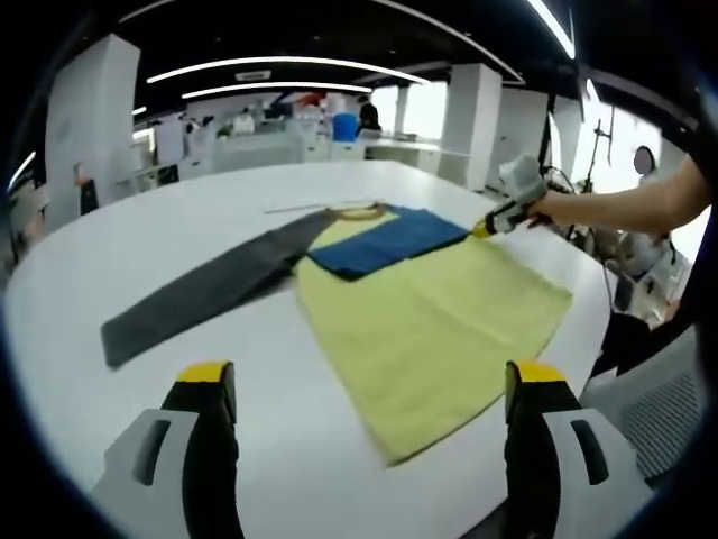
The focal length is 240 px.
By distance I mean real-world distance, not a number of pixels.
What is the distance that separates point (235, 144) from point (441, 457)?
1233mm

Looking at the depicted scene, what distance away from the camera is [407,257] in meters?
0.359

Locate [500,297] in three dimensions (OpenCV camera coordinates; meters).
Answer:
(0.185, 0.044, 0.296)

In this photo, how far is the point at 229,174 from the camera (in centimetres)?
83.3

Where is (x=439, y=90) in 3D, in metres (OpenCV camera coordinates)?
(1.657, -4.113, 4.324)

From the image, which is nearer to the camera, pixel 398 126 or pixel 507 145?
pixel 507 145

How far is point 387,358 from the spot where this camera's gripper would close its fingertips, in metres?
0.093

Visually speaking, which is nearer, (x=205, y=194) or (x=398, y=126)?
(x=205, y=194)

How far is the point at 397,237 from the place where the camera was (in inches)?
15.95

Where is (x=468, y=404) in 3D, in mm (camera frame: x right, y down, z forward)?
(86, 120, 167)

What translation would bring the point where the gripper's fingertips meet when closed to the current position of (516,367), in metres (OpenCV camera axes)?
(0.072, -0.002, -0.036)

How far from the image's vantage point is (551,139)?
58.1cm

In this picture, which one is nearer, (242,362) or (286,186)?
(242,362)

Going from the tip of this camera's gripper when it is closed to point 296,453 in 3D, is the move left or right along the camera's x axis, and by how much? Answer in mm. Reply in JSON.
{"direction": "left", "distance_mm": 49}

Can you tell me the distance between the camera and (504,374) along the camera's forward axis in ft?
0.630

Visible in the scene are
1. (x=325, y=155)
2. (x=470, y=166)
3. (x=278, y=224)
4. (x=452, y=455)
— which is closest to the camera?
(x=452, y=455)

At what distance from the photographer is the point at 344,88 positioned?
17.658 ft

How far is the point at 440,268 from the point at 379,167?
0.800 metres

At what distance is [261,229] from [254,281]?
0.165 m

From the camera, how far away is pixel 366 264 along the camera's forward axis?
326mm

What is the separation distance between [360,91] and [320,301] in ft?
24.379

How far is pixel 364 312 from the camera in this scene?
0.255 meters

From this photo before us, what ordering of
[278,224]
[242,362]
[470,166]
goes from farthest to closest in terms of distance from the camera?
[470,166] → [278,224] → [242,362]

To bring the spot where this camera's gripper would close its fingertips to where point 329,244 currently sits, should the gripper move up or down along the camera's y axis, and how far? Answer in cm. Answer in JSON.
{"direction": "up", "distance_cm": 8.4}

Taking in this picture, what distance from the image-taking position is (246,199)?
553 millimetres

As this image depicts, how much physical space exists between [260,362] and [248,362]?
0.48 inches

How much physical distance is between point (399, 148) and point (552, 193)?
122.81 inches
